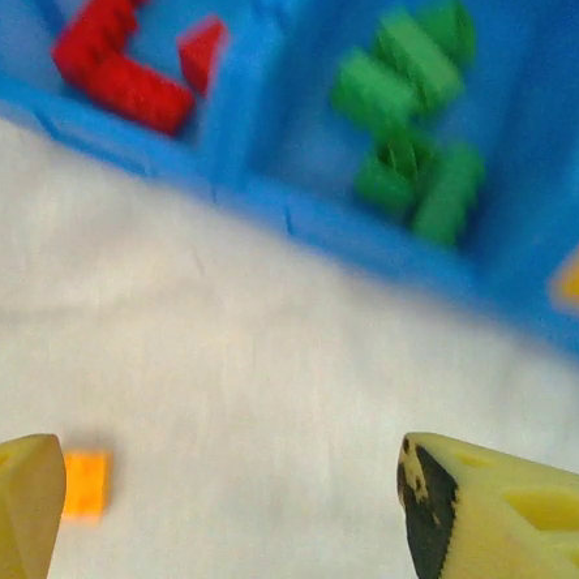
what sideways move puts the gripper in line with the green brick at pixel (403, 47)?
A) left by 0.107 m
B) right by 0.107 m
B
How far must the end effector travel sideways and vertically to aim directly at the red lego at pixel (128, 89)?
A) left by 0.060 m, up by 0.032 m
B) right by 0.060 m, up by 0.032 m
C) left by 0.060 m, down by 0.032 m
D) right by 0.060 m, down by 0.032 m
A
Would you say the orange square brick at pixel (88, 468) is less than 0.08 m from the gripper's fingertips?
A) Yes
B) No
B
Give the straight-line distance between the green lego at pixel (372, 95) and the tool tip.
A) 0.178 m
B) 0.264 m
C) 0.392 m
B
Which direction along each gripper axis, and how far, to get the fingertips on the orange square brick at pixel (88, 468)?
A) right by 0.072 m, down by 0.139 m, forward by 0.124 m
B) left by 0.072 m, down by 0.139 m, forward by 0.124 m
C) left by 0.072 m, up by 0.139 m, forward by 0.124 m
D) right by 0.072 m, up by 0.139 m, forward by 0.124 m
B
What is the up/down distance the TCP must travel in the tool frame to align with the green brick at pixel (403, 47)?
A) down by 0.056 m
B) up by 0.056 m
B
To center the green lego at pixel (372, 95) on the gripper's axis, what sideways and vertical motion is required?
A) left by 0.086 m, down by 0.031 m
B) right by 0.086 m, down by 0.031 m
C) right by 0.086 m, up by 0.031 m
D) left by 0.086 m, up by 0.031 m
C
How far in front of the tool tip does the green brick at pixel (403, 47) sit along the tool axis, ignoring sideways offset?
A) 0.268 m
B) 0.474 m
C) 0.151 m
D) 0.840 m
A
